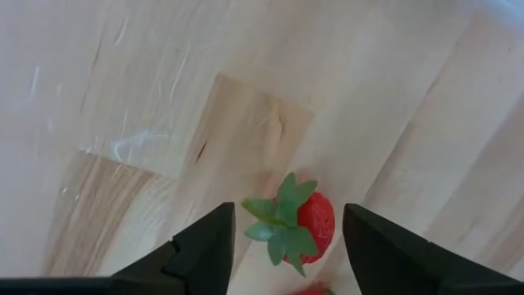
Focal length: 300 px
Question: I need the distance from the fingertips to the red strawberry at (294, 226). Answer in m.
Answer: Roughly 0.01 m

